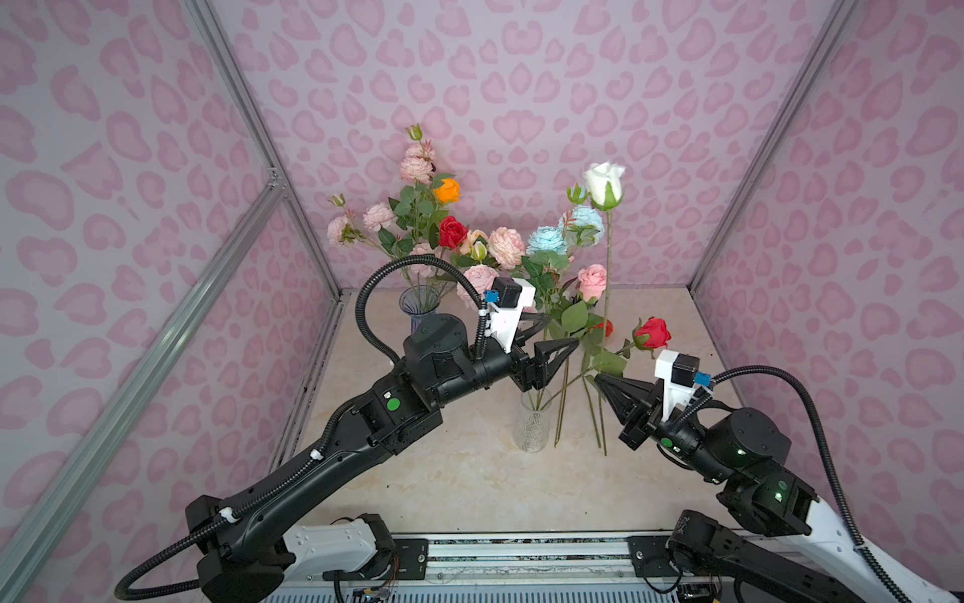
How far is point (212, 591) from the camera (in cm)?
36.8
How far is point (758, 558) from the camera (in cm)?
59.1
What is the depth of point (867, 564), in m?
0.431
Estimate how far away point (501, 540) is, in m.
0.775
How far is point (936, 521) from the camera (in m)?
0.595
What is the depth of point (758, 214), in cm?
98.3
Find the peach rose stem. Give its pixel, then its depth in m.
(472, 236), 0.713 m
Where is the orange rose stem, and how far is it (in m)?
(419, 210), 0.857 m
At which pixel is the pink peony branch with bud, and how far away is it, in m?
(343, 229), 0.855 m
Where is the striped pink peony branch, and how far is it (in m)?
(506, 245), 0.679 m
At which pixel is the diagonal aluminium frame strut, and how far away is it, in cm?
(119, 416), 52.6 cm
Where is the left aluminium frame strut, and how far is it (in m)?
(274, 157), 0.906 m
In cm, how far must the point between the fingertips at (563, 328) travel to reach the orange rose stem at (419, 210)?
49.0
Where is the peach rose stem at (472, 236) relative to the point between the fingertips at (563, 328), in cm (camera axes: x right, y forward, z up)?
-14.2, 16.6, 17.2
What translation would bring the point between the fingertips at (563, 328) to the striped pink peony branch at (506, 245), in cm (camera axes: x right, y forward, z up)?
-7.9, 13.2, 14.8
